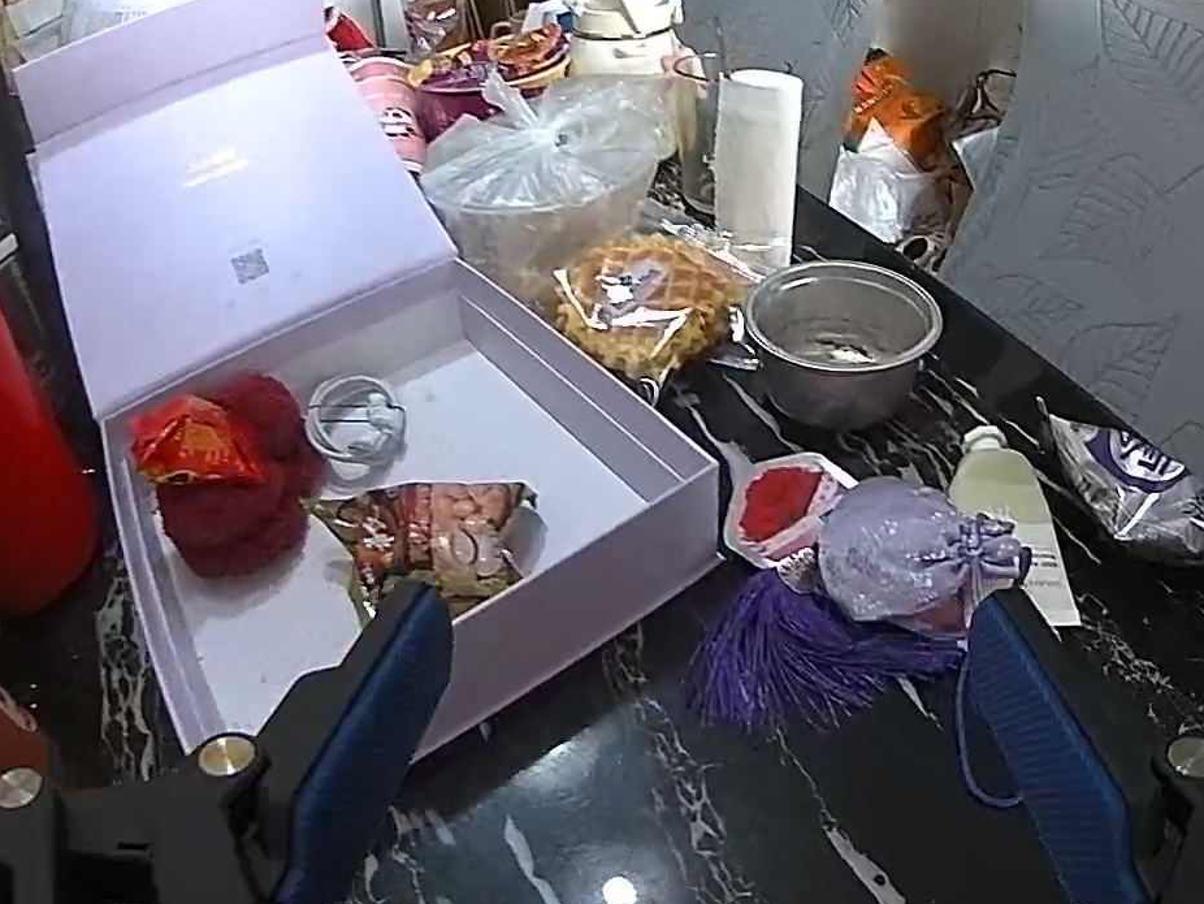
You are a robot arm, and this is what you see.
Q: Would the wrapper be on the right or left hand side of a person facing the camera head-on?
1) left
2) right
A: 1
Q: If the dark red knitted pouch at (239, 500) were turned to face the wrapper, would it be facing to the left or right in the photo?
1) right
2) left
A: 1
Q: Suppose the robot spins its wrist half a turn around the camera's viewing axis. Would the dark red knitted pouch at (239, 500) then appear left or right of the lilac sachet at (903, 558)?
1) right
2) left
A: 1
